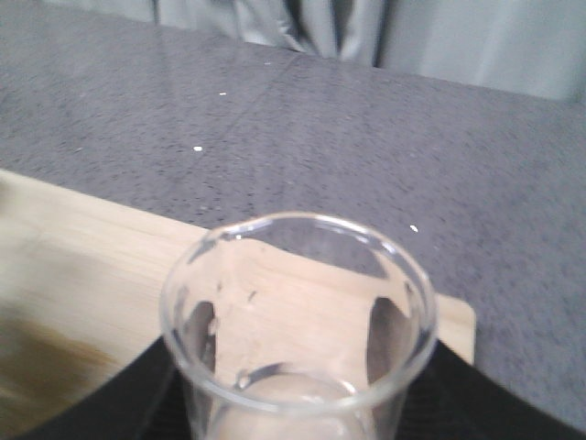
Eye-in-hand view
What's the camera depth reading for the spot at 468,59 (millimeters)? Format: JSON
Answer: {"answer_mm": 488}
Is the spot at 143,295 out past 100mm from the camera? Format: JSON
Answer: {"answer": true}
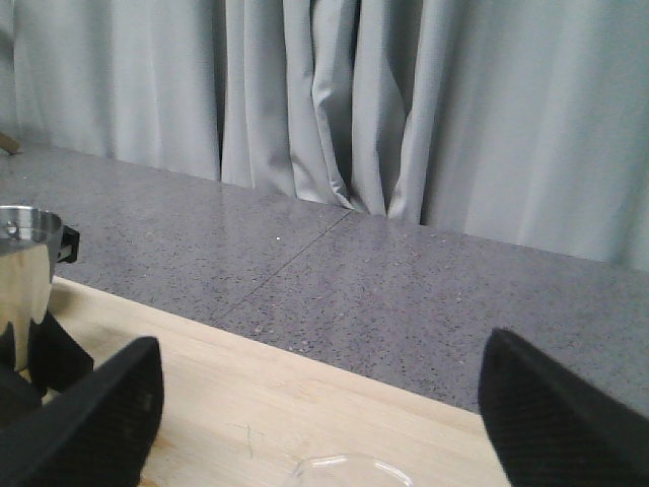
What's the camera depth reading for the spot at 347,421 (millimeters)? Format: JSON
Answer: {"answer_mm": 263}
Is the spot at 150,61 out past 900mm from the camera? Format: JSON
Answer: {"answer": false}
